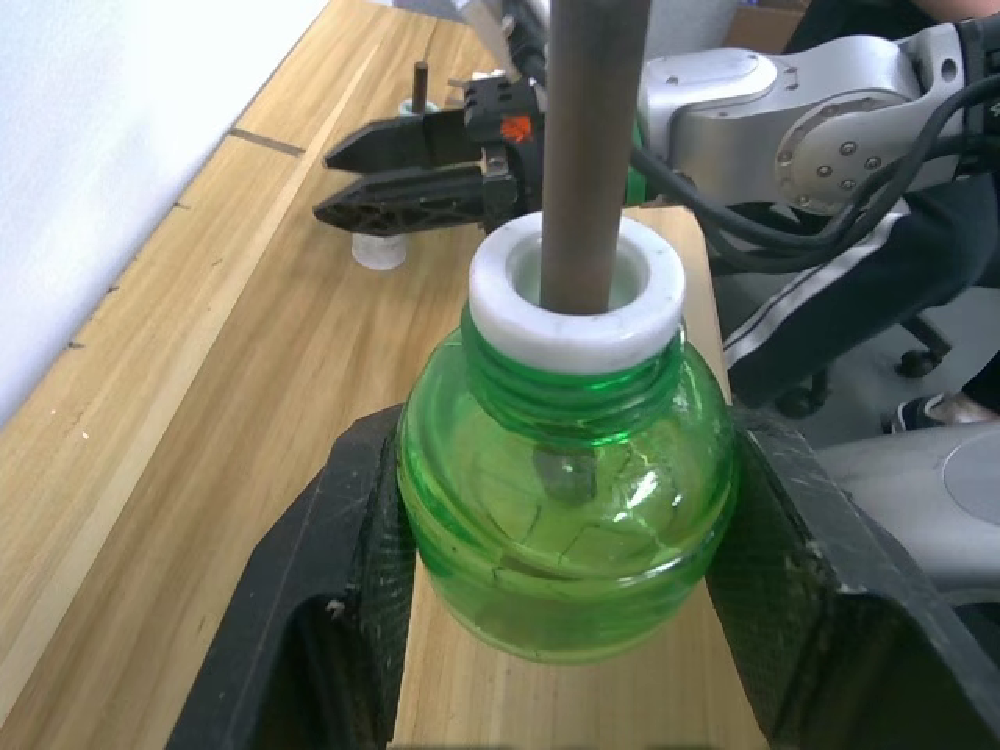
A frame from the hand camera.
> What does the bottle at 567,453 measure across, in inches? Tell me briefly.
From the image, the width of the bottle at 567,453 is estimated at 1.6 in.
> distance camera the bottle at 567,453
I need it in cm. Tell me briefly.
In camera coordinates, the bottle at 567,453 has a depth of 6.6 cm.
